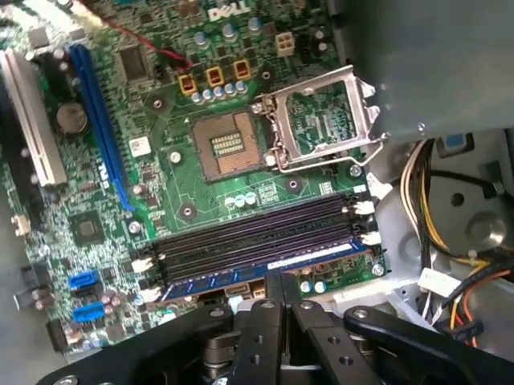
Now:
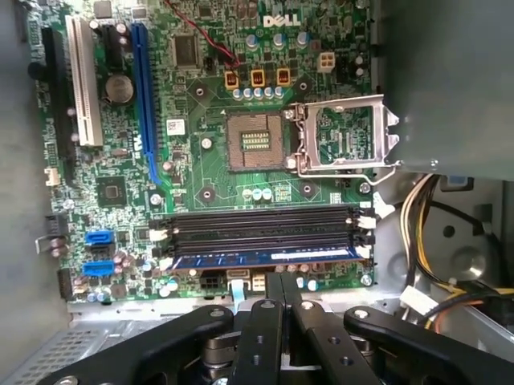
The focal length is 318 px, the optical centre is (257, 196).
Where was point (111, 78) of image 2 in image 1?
[60, 108]
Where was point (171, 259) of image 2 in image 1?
[161, 288]
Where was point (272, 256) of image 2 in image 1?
[269, 265]
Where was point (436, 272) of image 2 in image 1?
[452, 247]
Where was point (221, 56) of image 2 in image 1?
[172, 61]
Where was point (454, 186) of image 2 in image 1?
[452, 149]
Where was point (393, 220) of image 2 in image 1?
[394, 200]
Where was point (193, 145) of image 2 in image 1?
[163, 162]
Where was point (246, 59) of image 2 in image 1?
[200, 59]
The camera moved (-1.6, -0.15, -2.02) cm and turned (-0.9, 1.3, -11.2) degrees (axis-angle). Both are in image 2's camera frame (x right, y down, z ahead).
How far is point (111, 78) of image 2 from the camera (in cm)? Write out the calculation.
Same point in image 1: (60, 108)
Lens distortion: small
Without the rotation = (60, 108) rotated by (0.9, -1.3, 11.2) degrees = (71, 63)
Parallax in x = 71 - 111 = -40 px
Pixels from centre = 71 - 257 = -186 px
Depth = (focal length * move right - pixels from centre * move ahead) / parallax = (318 * (-1.6) - (-186) * (-2.02)) / (-40) = (-508.8 - 375.72) / (-40) = -884.52 / (-40) = 22.1 cm
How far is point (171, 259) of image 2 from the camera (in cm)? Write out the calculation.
Same point in image 1: (161, 288)
Lens distortion: small
Without the rotation = (161, 288) rotated by (0.9, -1.3, 11.2) degrees = (138, 262)
Parallax in x = 138 - 171 = -33 px
Pixels from centre = 138 - 257 = -119 px
Depth = (focal length * move right - pixels from centre * move ahead) / parallax = (318 * (-1.6) - (-119) * (-2.02)) / (-33) = (-508.8 - 240.38) / (-33) = -749.18 / (-33) = 22.7 cm
